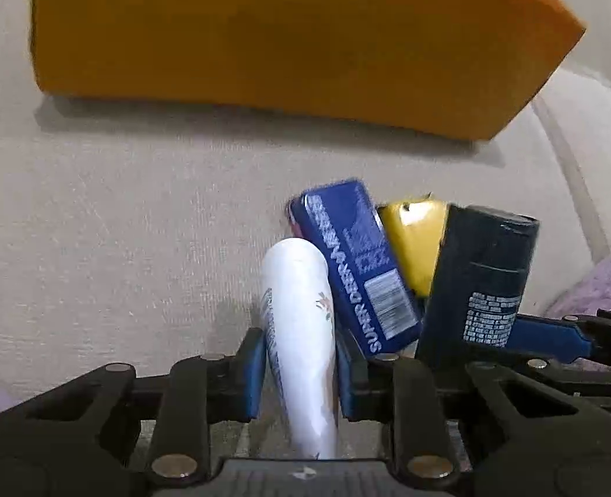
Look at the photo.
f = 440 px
Prompt: Quick one: depth of the spot at [341, 473]? Reply in plain English.
Response: The camera sees the spot at [341, 473] at a depth of 0.06 metres.

Prompt: How far from the camera would you say the spot at [392, 83] is? Reply in plain English.
Response: In this image, the depth of the spot at [392, 83] is roughly 0.22 metres.

Prompt: Please report the distance between the lens and the spot at [223, 322]. Reply in plain English.
Response: Measured from the camera, the spot at [223, 322] is 0.18 metres away.

Prompt: What is the true 3D distance from the spot at [160, 142] to the spot at [405, 456]? Reply in plain English.
Response: In the real scene, the spot at [160, 142] and the spot at [405, 456] are separated by 0.19 metres, point to point.

Prompt: Out of the spot at [405, 456] and the spot at [73, 373], which is closer in? Reply in plain English.
Response: Between the spot at [405, 456] and the spot at [73, 373], the one closer to the camera is the spot at [405, 456].

Prompt: how far away is the spot at [160, 142] from the camera in this shot
Reply in plain English.
Response: The camera is separated from the spot at [160, 142] by 0.20 metres.

Prompt: How far is the spot at [512, 95] from where the picture was taken? Reply in plain English.
Response: The spot at [512, 95] is at a depth of 0.24 metres.

